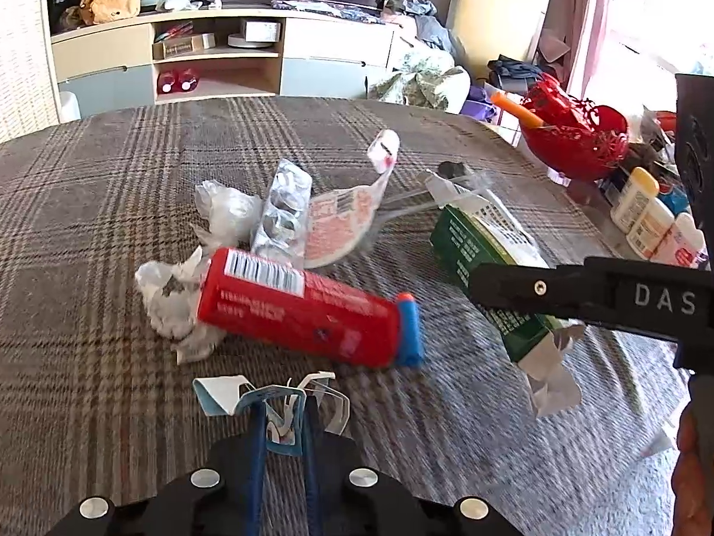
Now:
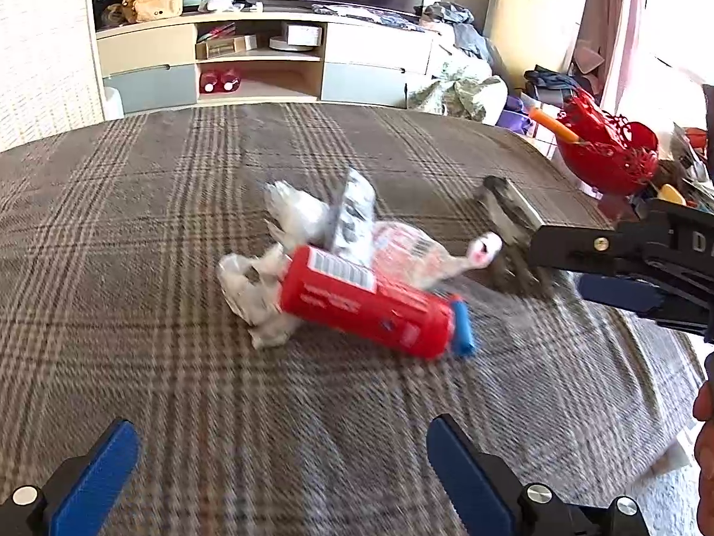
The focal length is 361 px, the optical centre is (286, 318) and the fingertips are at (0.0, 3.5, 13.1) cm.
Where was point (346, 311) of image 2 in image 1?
[269, 320]
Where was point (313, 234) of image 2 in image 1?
[240, 232]
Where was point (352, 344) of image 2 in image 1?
[286, 355]
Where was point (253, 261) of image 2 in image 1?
[175, 267]
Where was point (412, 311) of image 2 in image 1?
[350, 316]
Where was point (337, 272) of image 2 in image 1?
[258, 275]
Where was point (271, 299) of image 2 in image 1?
[192, 309]
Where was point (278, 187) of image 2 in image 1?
[205, 186]
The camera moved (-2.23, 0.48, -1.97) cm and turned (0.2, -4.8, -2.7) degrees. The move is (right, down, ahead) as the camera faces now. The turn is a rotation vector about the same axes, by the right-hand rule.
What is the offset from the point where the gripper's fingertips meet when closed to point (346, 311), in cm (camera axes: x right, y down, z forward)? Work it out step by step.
In image 1: (269, 320)
Lens distortion: small
With the camera's turn undone = (269, 320) rotated by (-0.2, 4.8, 2.7) degrees = (299, 321)
Disparity in x = 299 - 346 = -47 px
Pixels from centre = 299 - 286 = 13 px
Depth = (focal length * move right - pixels from centre * move ahead) / disparity = (361 * (-2.23) - 13 * (-1.97)) / (-47) = (-805.03 - (-25.61)) / (-47) = -779.42 / (-47) = 16.6 cm
Right of the camera = (x - centre x) * depth / focal length = (346 - 286) * 16.6 / 361 = 2.8 cm
Down from the camera = (y - centre y) * depth / focal length = (311 - 318) * 16.6 / 361 = -0.3 cm
Offset = (right, down, depth) - fingertips = (2.8, -0.3, 16.6) - (0.0, 3.5, 13.1) = (2.8, -3.8, 3.5) cm
Would the fingertips close on that exact spot? no
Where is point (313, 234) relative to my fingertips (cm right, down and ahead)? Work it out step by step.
In image 1: (240, 232)
Lens distortion: small
With the camera's turn undone = (240, 232) rotated by (-0.2, 4.8, 2.7) degrees = (275, 233)
Disparity in x = 275 - 313 = -38 px
Pixels from centre = 275 - 286 = -11 px
Depth = (focal length * move right - pixels from centre * move ahead) / disparity = (361 * (-2.23) - (-11) * (-1.97)) / (-38) = (-805.03 - 21.67) / (-38) = -826.7 / (-38) = 21.8 cm
Right of the camera = (x - centre x) * depth / focal length = (313 - 286) * 21.8 / 361 = 1.6 cm
Down from the camera = (y - centre y) * depth / focal length = (234 - 318) * 21.8 / 361 = -5.1 cm
Offset = (right, down, depth) - fingertips = (1.6, -5.1, 21.8) - (0.0, 3.5, 13.1) = (1.6, -8.6, 8.7) cm
Would the fingertips close on that exact spot? no
